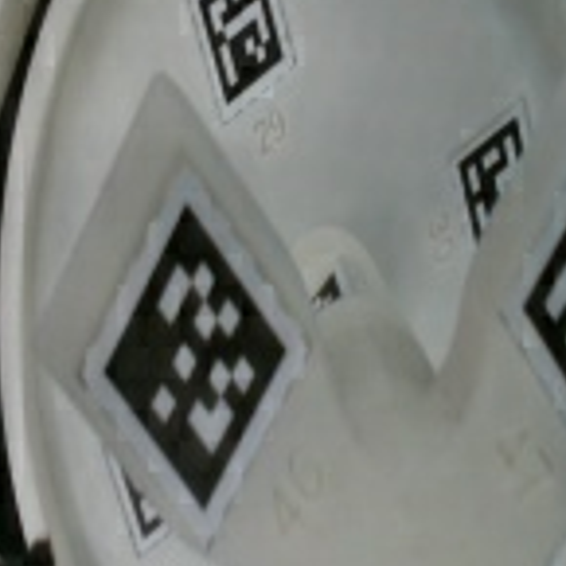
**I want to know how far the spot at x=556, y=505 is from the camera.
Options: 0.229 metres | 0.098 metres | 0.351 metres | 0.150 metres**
0.098 metres

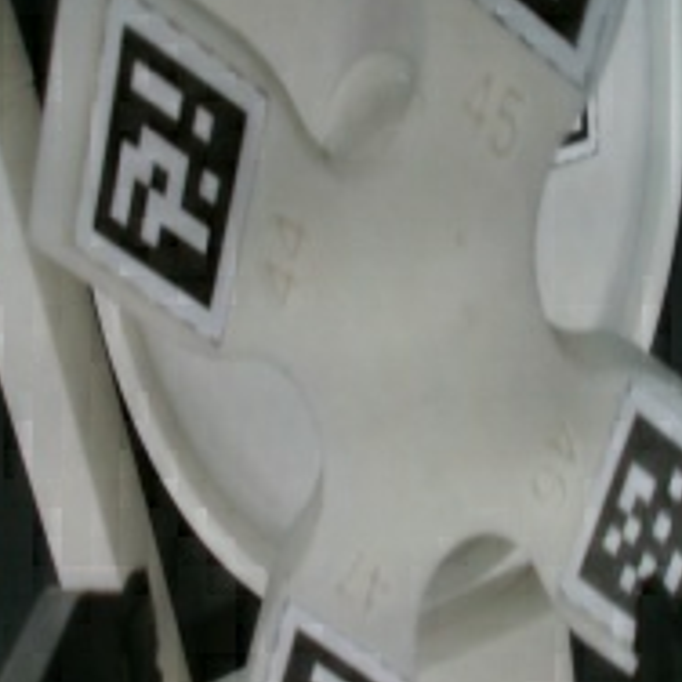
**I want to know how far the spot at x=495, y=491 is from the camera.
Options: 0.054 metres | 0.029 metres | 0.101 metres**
0.101 metres

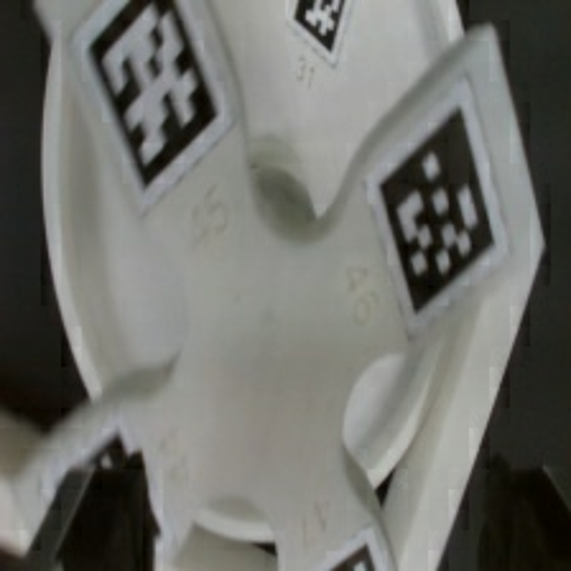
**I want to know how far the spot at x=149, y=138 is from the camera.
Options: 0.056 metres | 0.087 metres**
0.087 metres

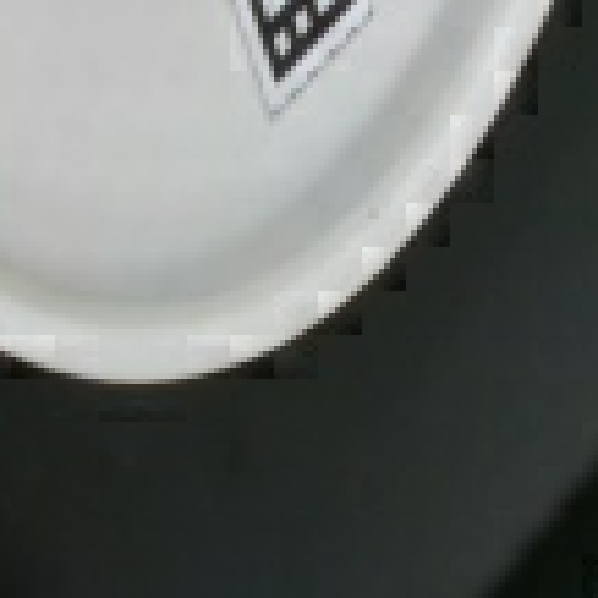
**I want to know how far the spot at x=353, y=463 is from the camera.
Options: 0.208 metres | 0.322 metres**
0.208 metres

